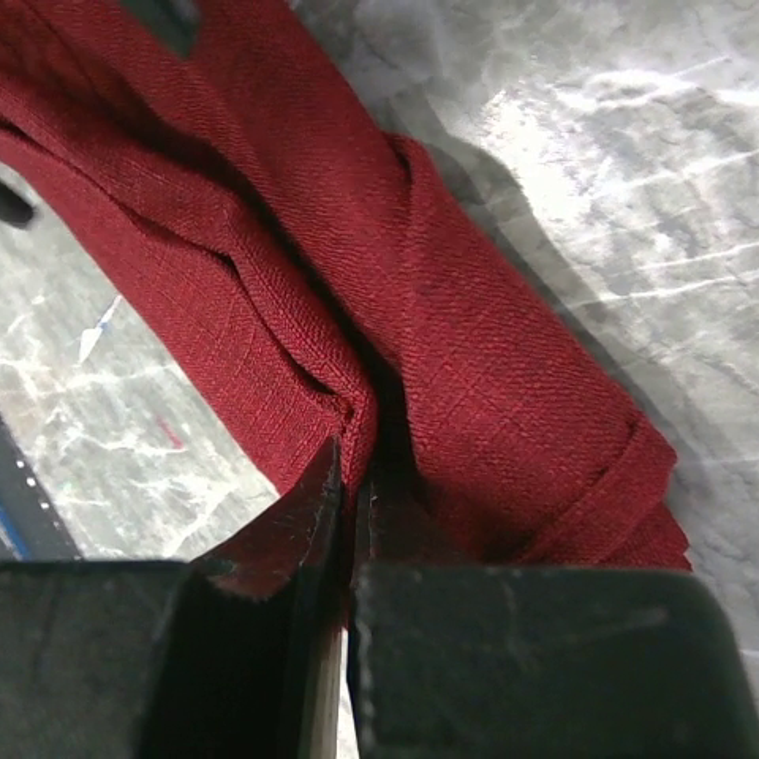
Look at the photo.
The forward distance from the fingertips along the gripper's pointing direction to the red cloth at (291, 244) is 1.1in.
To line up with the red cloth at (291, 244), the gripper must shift left.
